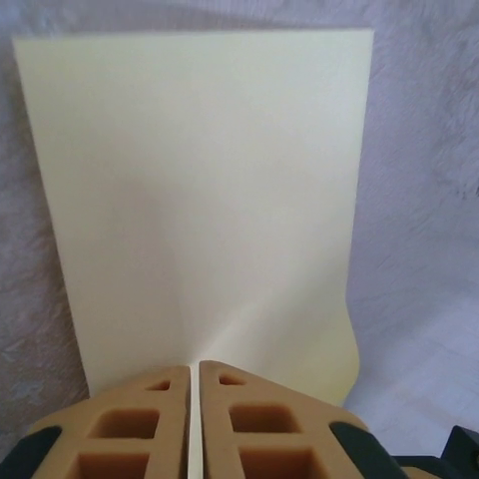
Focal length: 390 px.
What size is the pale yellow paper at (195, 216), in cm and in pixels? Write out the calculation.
Real span: about 7.9 cm
Edge pixels: (193, 34), (198, 361)
Span in pixels = sqrt((198 - 193)^2 + (361 - 34)^2) = 327 px
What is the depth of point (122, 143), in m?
0.074
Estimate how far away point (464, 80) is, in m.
0.150
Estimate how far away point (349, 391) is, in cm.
17.3
